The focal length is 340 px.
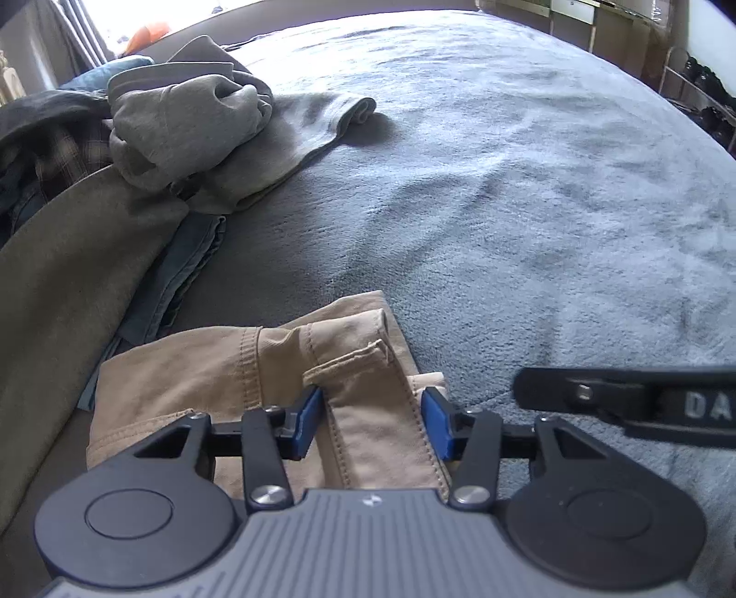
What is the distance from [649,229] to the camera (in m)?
0.230

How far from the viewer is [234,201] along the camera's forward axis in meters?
0.283

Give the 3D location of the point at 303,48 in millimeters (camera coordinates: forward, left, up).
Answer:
(603, 155, 605)

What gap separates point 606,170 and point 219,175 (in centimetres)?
39.8

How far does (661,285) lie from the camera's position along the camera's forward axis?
19.8 centimetres

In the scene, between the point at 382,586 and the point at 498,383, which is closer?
the point at 382,586

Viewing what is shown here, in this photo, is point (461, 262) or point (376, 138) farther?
point (376, 138)

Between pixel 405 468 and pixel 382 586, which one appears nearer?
pixel 382 586

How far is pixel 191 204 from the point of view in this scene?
0.289 m

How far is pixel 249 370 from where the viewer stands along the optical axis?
0.519ft

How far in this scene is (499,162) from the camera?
0.949 feet

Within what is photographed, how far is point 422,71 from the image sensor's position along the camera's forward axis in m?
0.435

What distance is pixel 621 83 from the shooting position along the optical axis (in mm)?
447

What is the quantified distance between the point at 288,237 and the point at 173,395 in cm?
15.4

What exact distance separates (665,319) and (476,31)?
2.776ft

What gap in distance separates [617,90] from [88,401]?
864 mm

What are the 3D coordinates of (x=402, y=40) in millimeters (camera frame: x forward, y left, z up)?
(567, -66, 587)

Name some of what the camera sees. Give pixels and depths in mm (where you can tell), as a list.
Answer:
- grey hoodie (184, 123): 207 mm
- olive garment (69, 275)
- folded tan trousers (207, 369): 159 mm
- grey-blue blanket (505, 184): 272 mm
